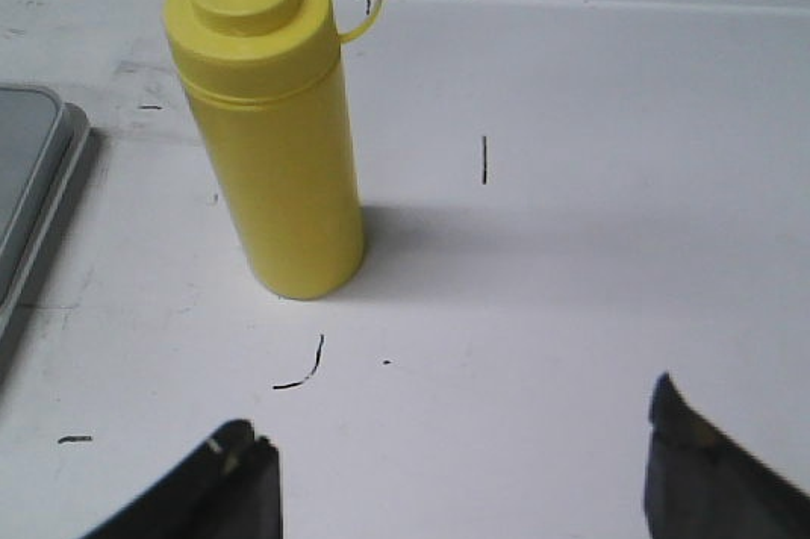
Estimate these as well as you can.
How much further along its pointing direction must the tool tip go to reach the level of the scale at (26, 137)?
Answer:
~30.0cm.
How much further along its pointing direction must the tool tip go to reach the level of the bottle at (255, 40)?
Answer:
~17.2cm.
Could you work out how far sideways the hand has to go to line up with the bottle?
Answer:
Left by 7.0cm.
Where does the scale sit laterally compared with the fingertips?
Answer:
Left by 22.8cm.
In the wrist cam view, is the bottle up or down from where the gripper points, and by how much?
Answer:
Up by 5.2cm.
